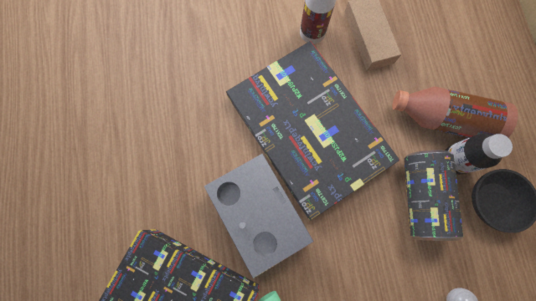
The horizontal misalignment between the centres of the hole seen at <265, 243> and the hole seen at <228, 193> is 8.3 cm.
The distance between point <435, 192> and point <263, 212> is 23.3 cm.
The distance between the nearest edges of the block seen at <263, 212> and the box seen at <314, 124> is 0.9 cm.
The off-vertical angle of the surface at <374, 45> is 90 degrees.
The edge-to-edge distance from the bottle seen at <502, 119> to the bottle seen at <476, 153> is 0.5 cm.
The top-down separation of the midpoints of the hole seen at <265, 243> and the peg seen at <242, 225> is 3.8 cm.
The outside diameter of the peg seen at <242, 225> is 0.8 cm.
